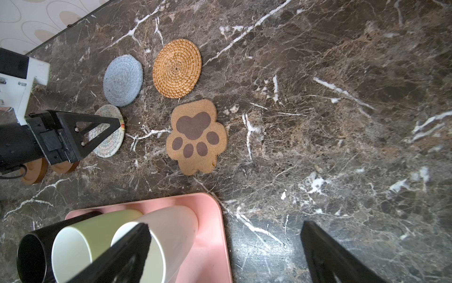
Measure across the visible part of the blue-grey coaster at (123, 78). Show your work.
Actual size ≈ 10.5 cm
Opposite edges: (113, 104), (132, 56)
Size in the image = √((132 - 113)² + (104 - 56)²) = 52 px
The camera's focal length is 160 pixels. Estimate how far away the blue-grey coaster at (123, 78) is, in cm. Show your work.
Depth = focal length · actual size / size in the image = 160 · 10.5 / 52 = 32.3 cm
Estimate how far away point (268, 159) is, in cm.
24.4
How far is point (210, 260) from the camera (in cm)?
26.0
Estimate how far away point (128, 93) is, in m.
0.331
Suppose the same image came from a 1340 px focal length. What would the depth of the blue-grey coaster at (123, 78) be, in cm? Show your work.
Depth = focal length · actual size / size in the image = 1340 · 10.5 / 52 = 270.6 cm
